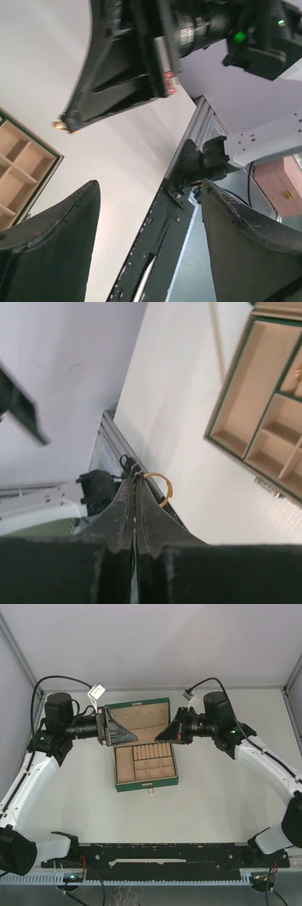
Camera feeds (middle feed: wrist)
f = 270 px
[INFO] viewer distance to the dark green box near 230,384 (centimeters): 34
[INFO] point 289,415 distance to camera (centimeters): 29
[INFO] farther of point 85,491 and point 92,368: point 92,368
